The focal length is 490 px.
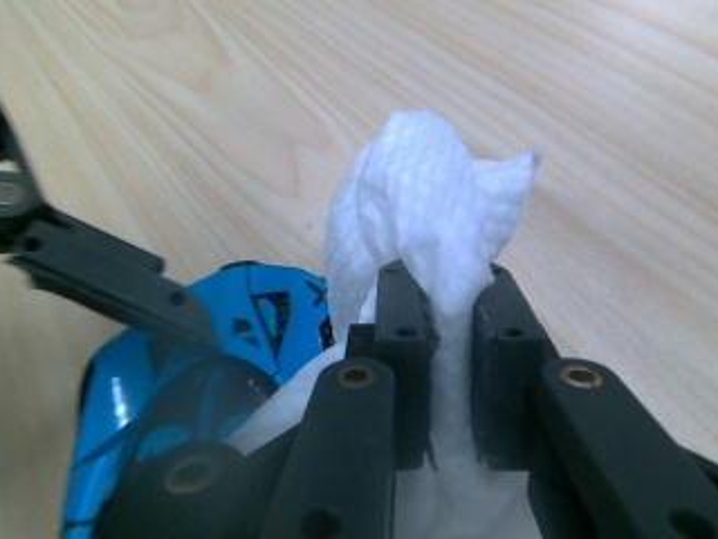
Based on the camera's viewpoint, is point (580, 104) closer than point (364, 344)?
No

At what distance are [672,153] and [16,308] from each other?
21.9 centimetres

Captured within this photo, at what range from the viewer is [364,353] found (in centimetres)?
7.5

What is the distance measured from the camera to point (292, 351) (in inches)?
4.35

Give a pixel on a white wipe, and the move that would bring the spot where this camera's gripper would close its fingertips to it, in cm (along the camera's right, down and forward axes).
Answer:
[429,214], offset (-0.6, -1.8, -2.6)

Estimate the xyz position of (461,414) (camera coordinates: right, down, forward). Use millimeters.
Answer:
(17, 24, 80)

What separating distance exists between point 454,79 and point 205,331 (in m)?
0.129

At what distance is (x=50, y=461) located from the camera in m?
0.142

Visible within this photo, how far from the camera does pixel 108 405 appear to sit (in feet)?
0.375

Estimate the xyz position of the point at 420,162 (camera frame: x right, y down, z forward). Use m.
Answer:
(0.012, -0.020, 0.091)

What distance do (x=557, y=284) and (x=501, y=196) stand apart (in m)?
0.051

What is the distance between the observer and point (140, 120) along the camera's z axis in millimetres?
214

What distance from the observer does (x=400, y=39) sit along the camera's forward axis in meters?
0.195

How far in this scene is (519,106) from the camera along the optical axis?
0.161 metres

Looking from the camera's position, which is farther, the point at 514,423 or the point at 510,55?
the point at 510,55

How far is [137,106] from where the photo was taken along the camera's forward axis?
0.719 ft

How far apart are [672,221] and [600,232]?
0.019 metres

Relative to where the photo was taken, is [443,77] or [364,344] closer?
[364,344]
